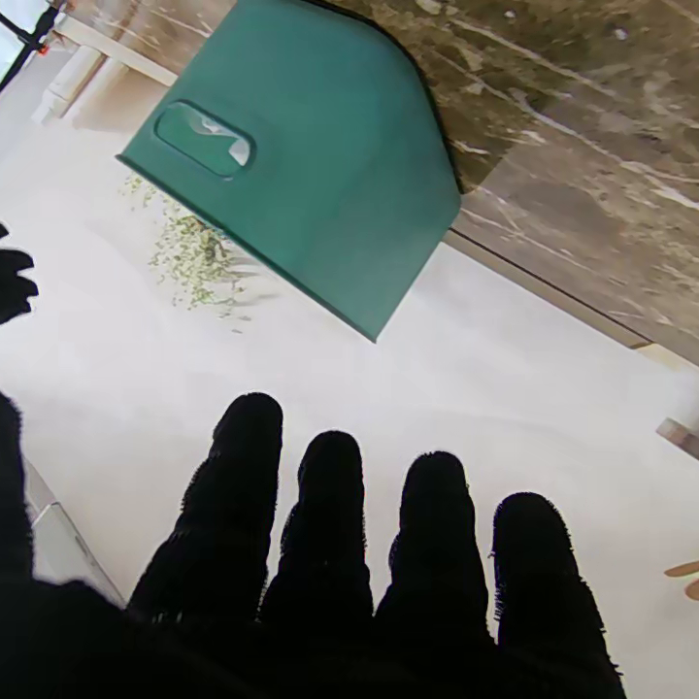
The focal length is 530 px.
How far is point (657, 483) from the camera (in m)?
0.515
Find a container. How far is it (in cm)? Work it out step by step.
Pixel: (306, 165)
Edge pixels: (245, 250), (395, 41)
Size in pixels = √((395 - 245)² + (250 - 41)²) = 257 px
Actual size ≈ 14.5 cm
Depth = focal length × actual size / size in pixels = 530 × 14.5 / 257 = 29.9 cm
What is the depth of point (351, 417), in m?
0.651
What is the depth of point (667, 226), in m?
0.292
